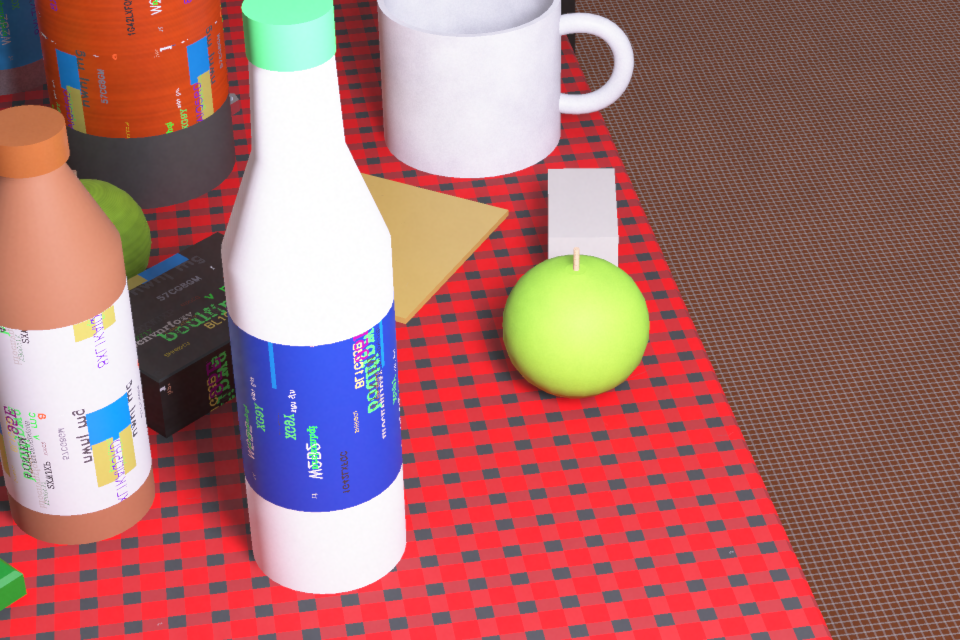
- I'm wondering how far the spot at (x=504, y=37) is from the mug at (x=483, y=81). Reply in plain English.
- I get 1.0 in.
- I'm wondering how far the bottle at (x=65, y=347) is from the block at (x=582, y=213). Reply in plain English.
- I get 10.9 in.
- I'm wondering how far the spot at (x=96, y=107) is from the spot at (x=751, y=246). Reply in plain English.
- I get 65.3 in.
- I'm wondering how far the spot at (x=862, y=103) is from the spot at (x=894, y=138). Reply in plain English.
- I get 4.0 in.
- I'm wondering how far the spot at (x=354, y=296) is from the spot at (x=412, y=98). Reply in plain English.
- I get 12.7 in.
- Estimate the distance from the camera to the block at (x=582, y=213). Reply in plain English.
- 37.7 in or so.
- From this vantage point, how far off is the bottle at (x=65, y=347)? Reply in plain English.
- That's 30.4 in.
